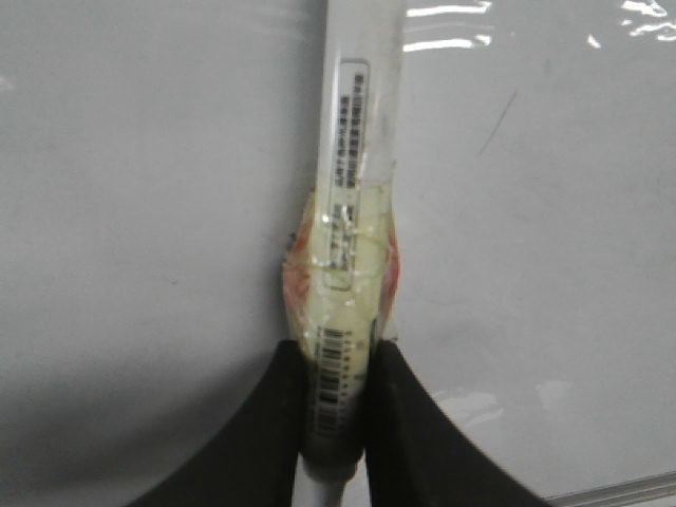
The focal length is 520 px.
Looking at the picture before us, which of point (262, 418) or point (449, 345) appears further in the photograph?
point (449, 345)

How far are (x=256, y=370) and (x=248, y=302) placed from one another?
0.066 ft

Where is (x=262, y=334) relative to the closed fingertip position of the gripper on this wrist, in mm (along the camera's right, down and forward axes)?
(-20, -6, 21)

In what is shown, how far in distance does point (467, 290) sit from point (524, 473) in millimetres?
71

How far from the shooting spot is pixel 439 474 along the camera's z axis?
0.224 ft

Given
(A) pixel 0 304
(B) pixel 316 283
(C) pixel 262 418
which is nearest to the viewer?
(C) pixel 262 418

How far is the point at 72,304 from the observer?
12.7 cm

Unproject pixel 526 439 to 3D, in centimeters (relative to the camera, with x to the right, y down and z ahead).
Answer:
(5.9, 6.5, 16.4)

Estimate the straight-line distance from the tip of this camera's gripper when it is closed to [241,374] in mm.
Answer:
35

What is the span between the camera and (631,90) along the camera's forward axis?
5.14 inches

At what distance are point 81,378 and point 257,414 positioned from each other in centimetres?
7.4

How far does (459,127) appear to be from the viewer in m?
0.127

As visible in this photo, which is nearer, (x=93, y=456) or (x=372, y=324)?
(x=372, y=324)

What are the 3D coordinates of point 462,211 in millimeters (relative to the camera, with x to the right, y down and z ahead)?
(32, -5, 134)

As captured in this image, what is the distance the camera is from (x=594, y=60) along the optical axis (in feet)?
0.415

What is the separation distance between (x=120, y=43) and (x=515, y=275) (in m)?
0.112

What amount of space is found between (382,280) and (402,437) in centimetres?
3.5

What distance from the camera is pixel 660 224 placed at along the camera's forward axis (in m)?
0.145

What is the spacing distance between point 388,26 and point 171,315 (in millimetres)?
85

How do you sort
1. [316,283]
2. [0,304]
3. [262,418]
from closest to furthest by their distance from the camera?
[262,418]
[316,283]
[0,304]

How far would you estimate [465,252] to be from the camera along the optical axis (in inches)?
5.45

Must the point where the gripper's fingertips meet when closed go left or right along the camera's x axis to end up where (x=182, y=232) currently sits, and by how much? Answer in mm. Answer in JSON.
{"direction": "left", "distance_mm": 37}

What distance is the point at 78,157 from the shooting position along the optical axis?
0.382ft

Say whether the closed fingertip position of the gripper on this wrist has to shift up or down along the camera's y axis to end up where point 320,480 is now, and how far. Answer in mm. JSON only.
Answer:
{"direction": "down", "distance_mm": 19}

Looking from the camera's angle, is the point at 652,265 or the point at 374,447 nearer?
the point at 374,447

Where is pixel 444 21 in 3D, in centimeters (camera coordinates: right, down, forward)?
(2.4, -4.7, 11.8)

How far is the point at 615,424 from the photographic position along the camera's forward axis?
168mm
